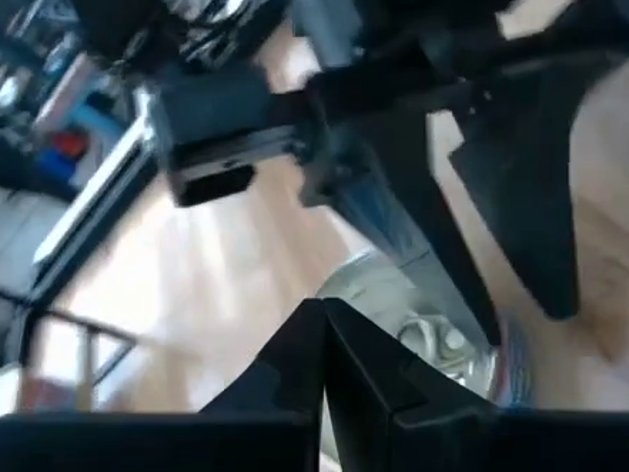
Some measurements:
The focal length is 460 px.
### Between the surface at (481,384) and the surface at (94,146), which is further from where the shot was taken?
The surface at (94,146).

### Estimate the camera's range to the surface at (387,213). Answer in metres.
0.155 meters.

### How far into the scene is the surface at (59,116), counting from the camera? Answer in metres.
1.431 meters.

### Range to the surface at (174,268)? Answer in metres.
0.386 meters.

### What's the camera's distance to the surface at (52,322)? Answer in metres.
0.527 meters.

### Now find how far the surface at (52,322) is from the surface at (94,146). Answer in metres.
4.439 meters.

### Need depth of the surface at (290,226) from the camera. Answer in metres.
0.306 meters.

### How far is it from the surface at (290,226) over to the surface at (59,116)? Answer in metres.
1.434 meters.

